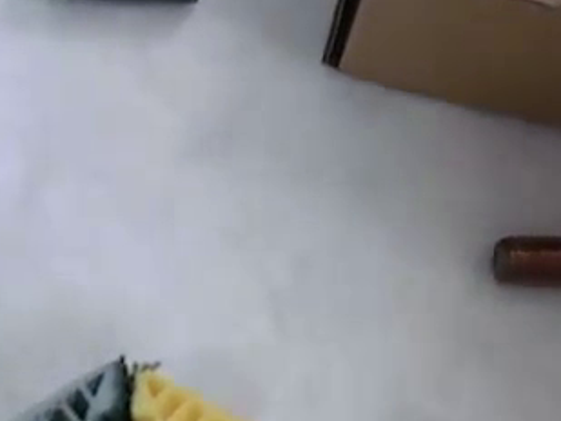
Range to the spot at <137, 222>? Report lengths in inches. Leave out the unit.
6.1
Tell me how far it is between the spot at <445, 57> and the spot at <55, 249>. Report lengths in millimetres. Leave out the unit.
82
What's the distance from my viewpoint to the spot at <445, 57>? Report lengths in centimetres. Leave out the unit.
15.9
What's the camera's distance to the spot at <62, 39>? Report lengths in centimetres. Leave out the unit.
16.6
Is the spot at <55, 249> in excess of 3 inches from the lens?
Yep.
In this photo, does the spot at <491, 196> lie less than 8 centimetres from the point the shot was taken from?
Nope.
